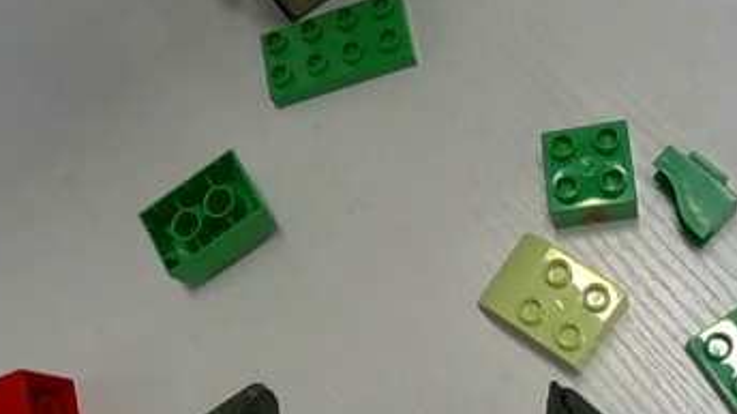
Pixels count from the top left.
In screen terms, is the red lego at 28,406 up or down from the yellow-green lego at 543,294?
down
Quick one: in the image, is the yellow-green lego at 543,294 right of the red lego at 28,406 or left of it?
right
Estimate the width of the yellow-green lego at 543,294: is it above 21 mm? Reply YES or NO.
YES
